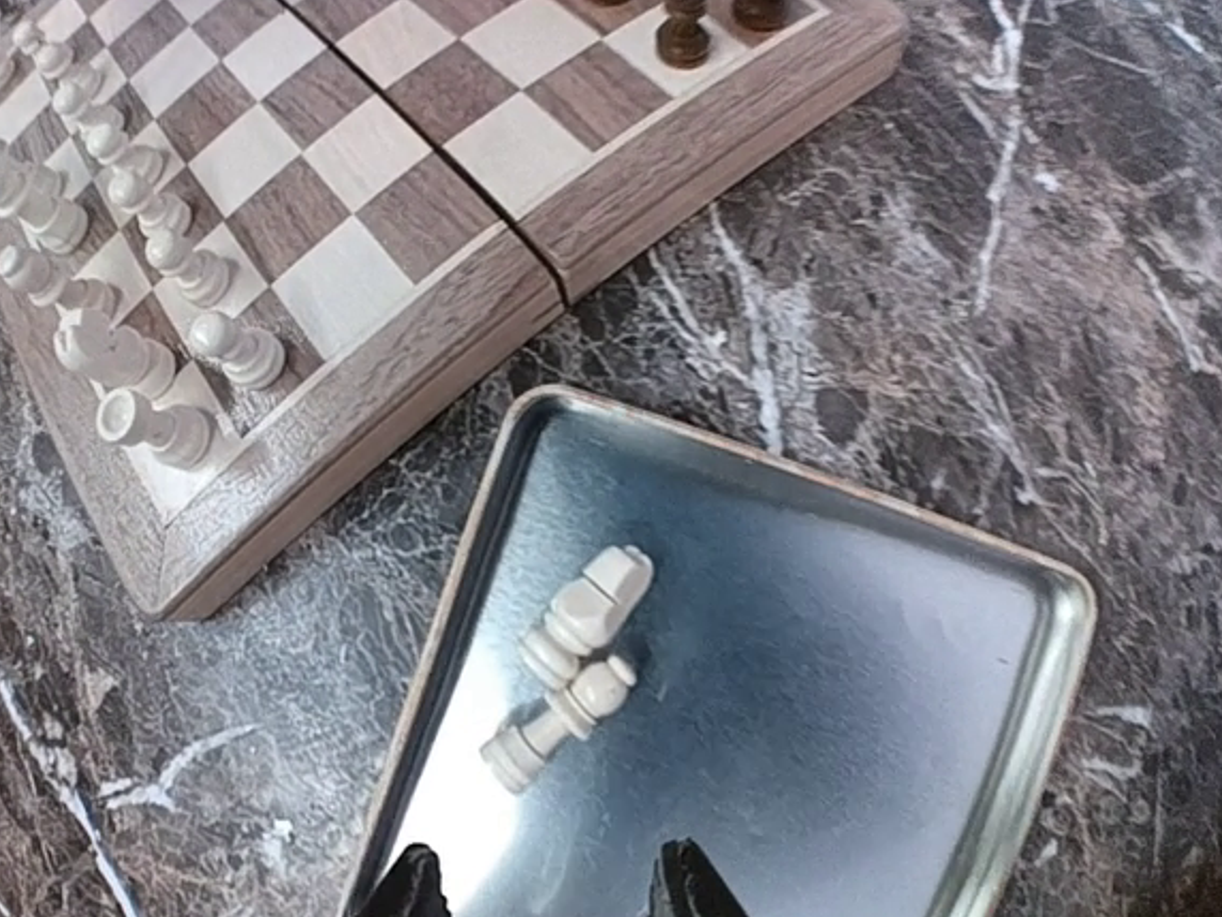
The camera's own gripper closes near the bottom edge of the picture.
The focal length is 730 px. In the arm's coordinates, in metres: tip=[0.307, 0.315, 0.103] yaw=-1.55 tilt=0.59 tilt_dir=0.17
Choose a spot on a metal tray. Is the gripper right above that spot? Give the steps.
Metal tray: at (844, 715)
Where the gripper would land: (585, 749)
Offset right in the image ~ 0.069 m
Offset up in the image ~ 0.008 m
Image right, in the arm's axes = (cos(yaw), sin(yaw)) = (cos(-1.55), sin(-1.55)) = (0.021, -1.000)
Image up, in the arm's axes = (-sin(yaw), cos(yaw)) = (1.000, 0.021)
Move = offset right * image right + offset up * image up = 0.069 * (0.021, -1.000) + 0.008 * (1.000, 0.021) = (0.009, -0.069) m
Goal = tip + move = (0.307, 0.315) + (0.009, -0.069) = (0.316, 0.246) m
Distance to move = sqrt(0.009**2 + (-0.069)**2) = 0.070 m
Lined up (within 0.02 m)? 0.070 >= 0.02, so no
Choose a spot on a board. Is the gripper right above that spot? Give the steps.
Board: at (417, 169)
Where the gripper would land: (585, 749)
Offset right in the image ~ -0.041 m
Offset up in the image ~ 0.154 m
Image right, in the arm's axes = (cos(yaw), sin(yaw)) = (cos(-1.55), sin(-1.55)) = (0.021, -1.000)
Image up, in the arm's axes = (-sin(yaw), cos(yaw)) = (1.000, 0.021)
Move = offset right * image right + offset up * image up = -0.041 * (0.021, -1.000) + 0.154 * (1.000, 0.021) = (0.153, 0.044) m
Goal = tip + move = (0.307, 0.315) + (0.153, 0.044) = (0.460, 0.359) m
Distance to move = sqrt(0.153**2 + 0.044**2) = 0.159 m
Lined up (within 0.02 m)? 0.159 >= 0.02, so no
